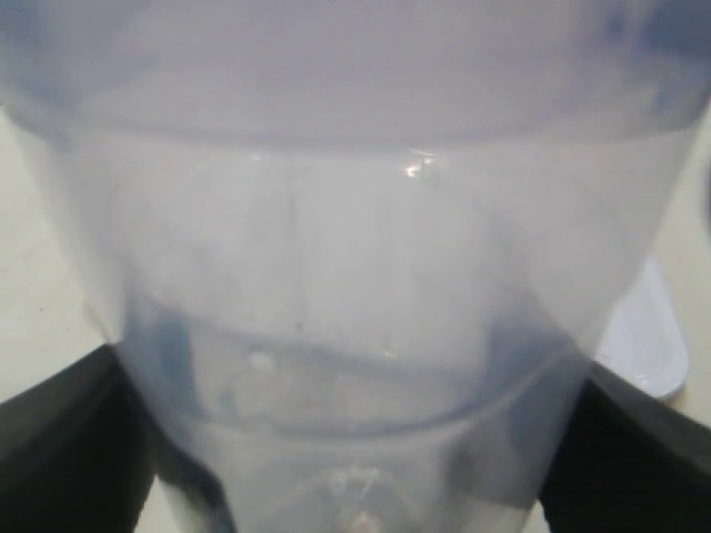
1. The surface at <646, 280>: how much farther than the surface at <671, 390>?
5.4 centimeters
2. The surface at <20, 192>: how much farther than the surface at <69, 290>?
7.8 centimeters
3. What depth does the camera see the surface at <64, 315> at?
24.3 centimeters
